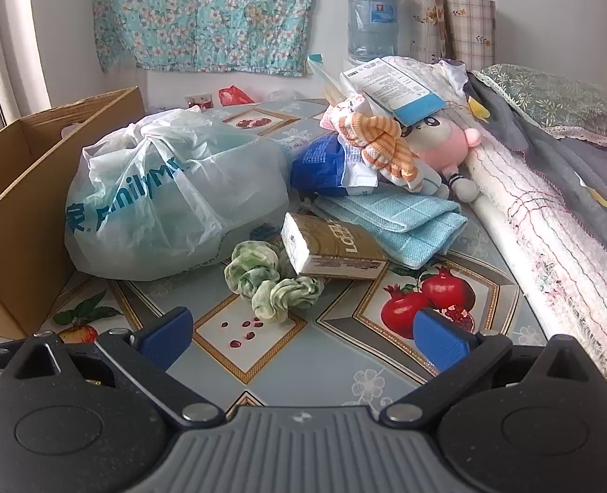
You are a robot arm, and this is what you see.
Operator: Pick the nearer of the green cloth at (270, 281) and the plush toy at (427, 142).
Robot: the green cloth
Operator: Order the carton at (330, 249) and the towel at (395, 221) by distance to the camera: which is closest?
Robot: the carton
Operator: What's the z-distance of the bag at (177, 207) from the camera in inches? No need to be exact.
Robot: 11 inches
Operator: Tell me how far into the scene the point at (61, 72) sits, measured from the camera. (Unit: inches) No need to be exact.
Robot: 50 inches
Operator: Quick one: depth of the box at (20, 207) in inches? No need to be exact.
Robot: 9 inches
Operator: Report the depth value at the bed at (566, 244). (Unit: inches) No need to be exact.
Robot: 10 inches
